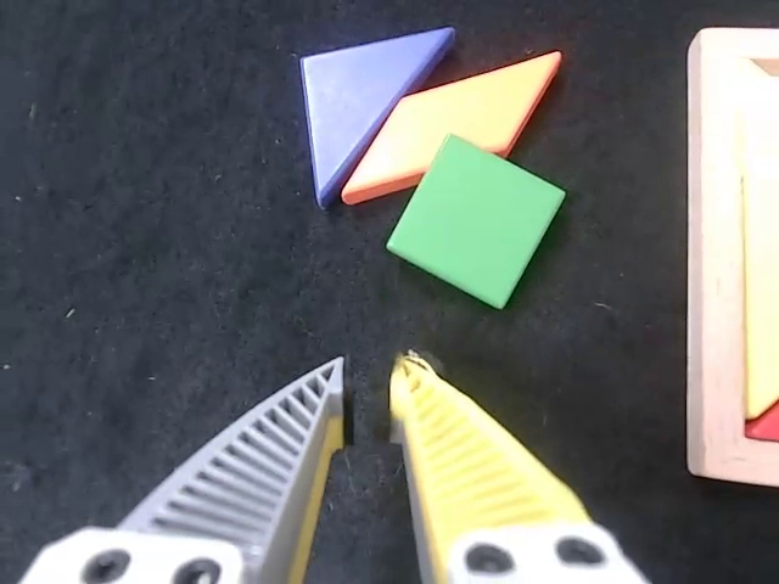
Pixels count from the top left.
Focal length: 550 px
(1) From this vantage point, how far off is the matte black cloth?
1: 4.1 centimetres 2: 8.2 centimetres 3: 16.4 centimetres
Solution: 3: 16.4 centimetres
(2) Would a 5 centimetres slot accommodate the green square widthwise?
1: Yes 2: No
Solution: 1: Yes
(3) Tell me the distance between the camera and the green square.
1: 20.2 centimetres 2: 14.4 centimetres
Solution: 2: 14.4 centimetres
